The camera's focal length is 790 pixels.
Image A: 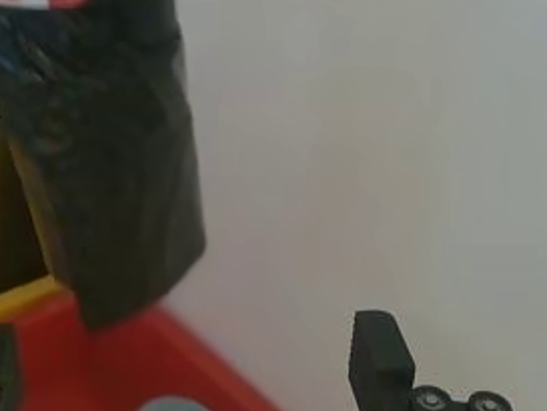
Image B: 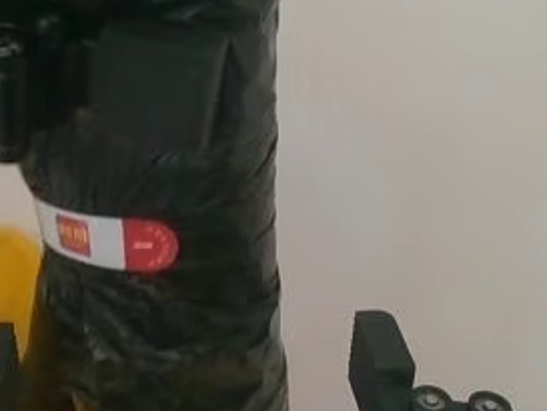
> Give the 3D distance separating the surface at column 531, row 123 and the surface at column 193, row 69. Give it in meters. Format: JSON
{"result_m": 0.22}
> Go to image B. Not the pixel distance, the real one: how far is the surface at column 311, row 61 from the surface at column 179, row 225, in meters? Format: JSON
{"result_m": 0.26}
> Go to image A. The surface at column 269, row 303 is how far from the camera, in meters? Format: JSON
{"result_m": 0.45}
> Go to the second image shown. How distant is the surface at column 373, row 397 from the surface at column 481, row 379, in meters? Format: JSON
{"result_m": 0.20}
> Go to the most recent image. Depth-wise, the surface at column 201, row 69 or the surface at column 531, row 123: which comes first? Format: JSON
{"result": "surface at column 201, row 69"}
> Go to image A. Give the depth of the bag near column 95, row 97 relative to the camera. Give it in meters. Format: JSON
{"result_m": 0.17}
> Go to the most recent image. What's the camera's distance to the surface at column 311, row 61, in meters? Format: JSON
{"result_m": 0.39}
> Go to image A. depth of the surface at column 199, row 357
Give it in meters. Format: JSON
{"result_m": 0.45}
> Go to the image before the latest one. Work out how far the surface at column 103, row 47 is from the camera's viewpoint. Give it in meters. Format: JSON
{"result_m": 0.17}
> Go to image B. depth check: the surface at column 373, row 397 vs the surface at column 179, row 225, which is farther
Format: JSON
{"result": "surface at column 373, row 397"}
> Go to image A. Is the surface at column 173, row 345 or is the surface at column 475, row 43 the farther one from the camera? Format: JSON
{"result": "surface at column 173, row 345"}
